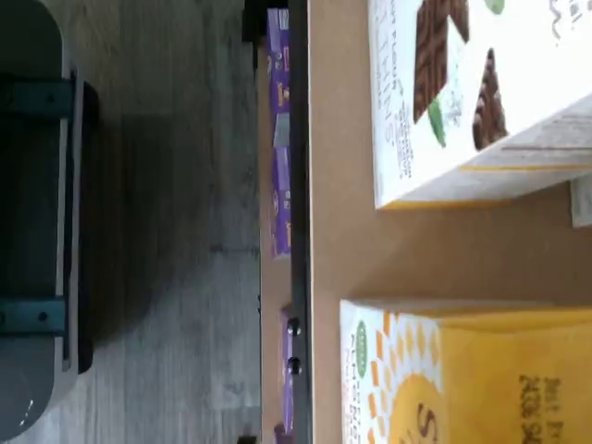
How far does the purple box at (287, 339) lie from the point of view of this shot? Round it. roughly 71cm
